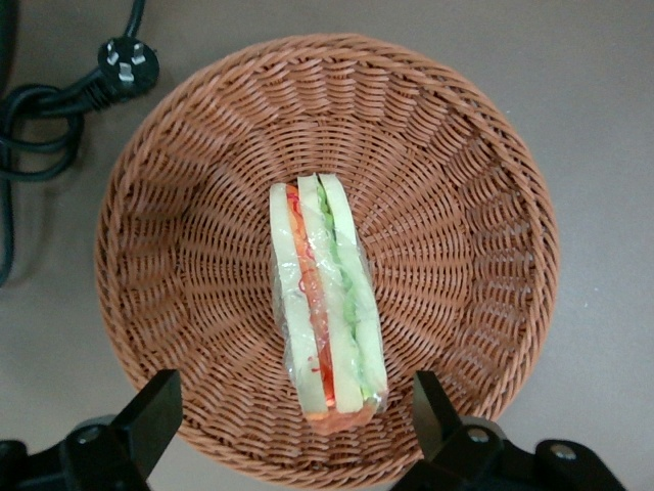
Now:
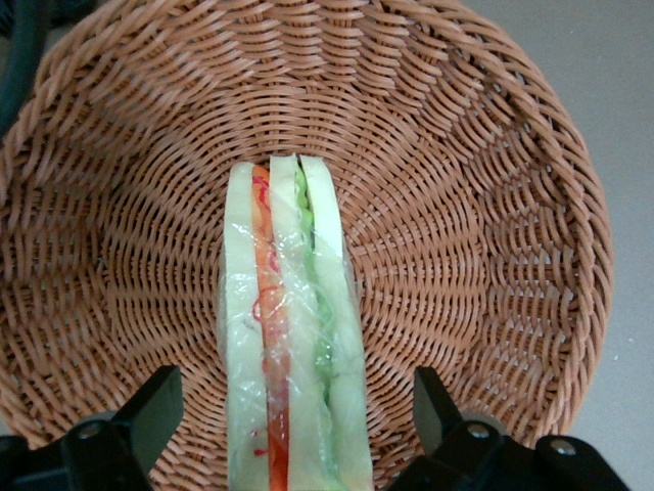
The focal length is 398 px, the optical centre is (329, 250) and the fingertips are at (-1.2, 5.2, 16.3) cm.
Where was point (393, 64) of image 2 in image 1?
[381, 99]
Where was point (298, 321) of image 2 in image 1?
[330, 290]
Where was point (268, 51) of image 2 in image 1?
[288, 100]
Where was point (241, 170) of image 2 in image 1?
[278, 189]
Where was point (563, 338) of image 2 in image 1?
[528, 289]
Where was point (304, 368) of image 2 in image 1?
[337, 318]
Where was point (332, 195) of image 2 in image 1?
[345, 201]
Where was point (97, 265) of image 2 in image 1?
[176, 270]
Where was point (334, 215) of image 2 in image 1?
[348, 215]
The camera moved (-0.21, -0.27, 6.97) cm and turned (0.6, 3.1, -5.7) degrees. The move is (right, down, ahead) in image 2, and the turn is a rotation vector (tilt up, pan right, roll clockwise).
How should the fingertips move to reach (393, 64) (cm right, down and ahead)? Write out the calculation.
Same point in image 1: (381, 99)
Lens distortion: small
Corrected for the turn = (381, 99) rotated by (-0.6, -3.1, 5.7) degrees = (373, 109)
Shift in y = 109 - 64 = 45 px
Pixels from centre = 109 - 250 = -141 px
Depth = (focal length * move down - pixels from centre * move ahead) / shift = (398 * (-0.27) - (-141) * 6.97) / 45 = (-107.46 - (-982.77)) / 45 = 875.31 / 45 = 19.5 cm
Right of the camera = (x - centre x) * depth / focal length = (393 - 329) * 19.5 / 398 = 3.1 cm
Down from the camera = (y - centre y) * depth / focal length = (64 - 250) * 19.5 / 398 = -9.1 cm
Offset = (right, down, depth) - fingertips = (3.1, -9.1, 19.5) - (-1.2, 5.2, 16.3) = (4.3, -14.3, 3.2) cm
Between the fingers? no
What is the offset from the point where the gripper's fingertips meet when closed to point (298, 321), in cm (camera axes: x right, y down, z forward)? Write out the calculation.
Same point in image 1: (330, 290)
Lens distortion: small
Corrected for the turn = (330, 290) rotated by (-0.6, -3.1, 5.7) degrees = (304, 293)
Shift in y = 293 - 321 = -28 px
Pixels from centre = 293 - 250 = 43 px
Depth = (focal length * move down - pixels from centre * move ahead) / shift = (398 * (-0.27) - 43 * 6.97) / (-28) = (-107.46 - 299.71) / (-28) = -407.17 / (-28) = 14.5 cm
Right of the camera = (x - centre x) * depth / focal length = (298 - 329) * 14.5 / 398 = -1.1 cm
Down from the camera = (y - centre y) * depth / focal length = (321 - 250) * 14.5 / 398 = 2.6 cm
Offset = (right, down, depth) - fingertips = (-1.1, 2.6, 14.5) - (-1.2, 5.2, 16.3) = (0.1, -2.6, -1.8) cm
Between the fingers? no
